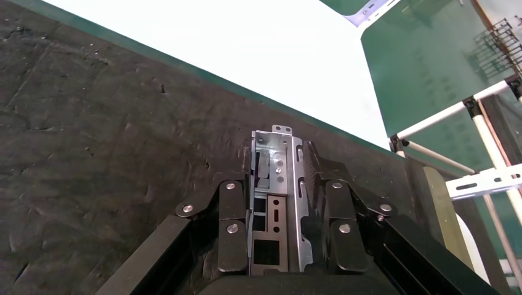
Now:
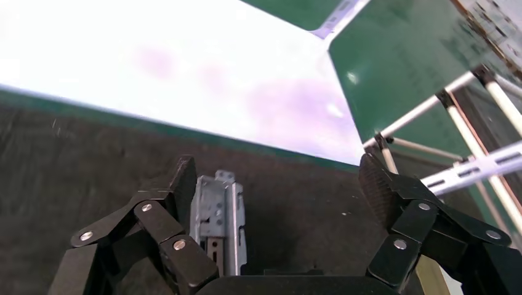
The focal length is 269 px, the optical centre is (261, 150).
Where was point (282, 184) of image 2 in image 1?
[324, 155]
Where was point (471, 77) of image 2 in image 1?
[505, 86]
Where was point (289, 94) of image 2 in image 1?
[319, 75]
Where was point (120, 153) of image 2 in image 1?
[160, 91]
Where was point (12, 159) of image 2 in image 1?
[43, 74]
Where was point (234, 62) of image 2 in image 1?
[267, 34]
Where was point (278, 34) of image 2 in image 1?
[313, 13]
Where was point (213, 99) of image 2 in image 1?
[244, 67]
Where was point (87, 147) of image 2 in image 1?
[124, 77]
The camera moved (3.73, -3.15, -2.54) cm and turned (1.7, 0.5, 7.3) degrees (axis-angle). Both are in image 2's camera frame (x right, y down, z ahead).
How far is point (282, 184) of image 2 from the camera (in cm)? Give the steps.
Same point in image 1: (324, 155)
Lens distortion: small
Corrected for the turn = (324, 155) rotated by (-1.7, -0.5, -7.3) degrees = (322, 155)
Shift in x = 322 - 282 = 40 px
Pixels from centre = 322 - 261 = 61 px
Depth = (focal length × move right - pixels from centre × move ahead) / shift = (269 × 3.73 - 61 × (-2.54)) / 40 = (1003.37 - (-154.94)) / 40 = 1158.31 / 40 = 29.0 cm
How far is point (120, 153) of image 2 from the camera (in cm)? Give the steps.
Same point in image 1: (160, 91)
Lens distortion: small
Corrected for the turn = (160, 91) rotated by (-1.7, -0.5, -7.3) degrees = (152, 113)
Shift in y = 113 - 153 = -40 px
Pixels from centre = 113 - 150 = -37 px
Depth = (focal length × move down - pixels from centre × move ahead) / shift = (269 × (-3.15) - (-37) × (-2.54)) / (-40) = (-847.35 - 93.98) / (-40) = -941.33 / (-40) = 23.5 cm
